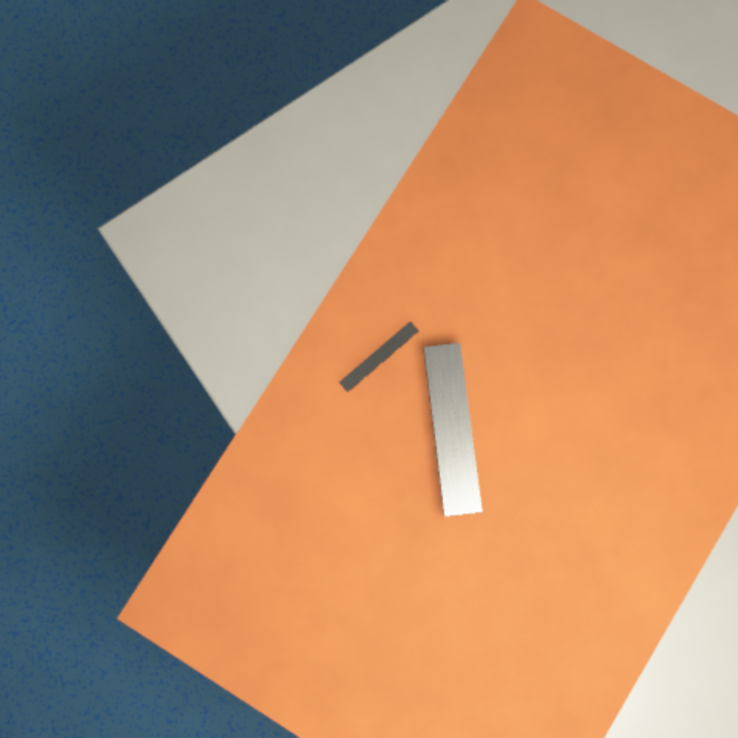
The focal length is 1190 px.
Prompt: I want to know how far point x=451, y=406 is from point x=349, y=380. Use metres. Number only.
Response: 0.096

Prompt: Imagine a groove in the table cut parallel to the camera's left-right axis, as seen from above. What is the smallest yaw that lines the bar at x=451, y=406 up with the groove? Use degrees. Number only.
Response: 84

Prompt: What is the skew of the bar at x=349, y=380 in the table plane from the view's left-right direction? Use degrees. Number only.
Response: 41

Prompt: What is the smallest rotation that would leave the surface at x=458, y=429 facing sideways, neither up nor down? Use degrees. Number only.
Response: 90

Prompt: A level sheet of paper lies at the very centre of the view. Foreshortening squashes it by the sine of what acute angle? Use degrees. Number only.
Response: 81

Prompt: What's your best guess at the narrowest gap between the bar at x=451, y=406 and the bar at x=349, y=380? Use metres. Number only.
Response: 0.017

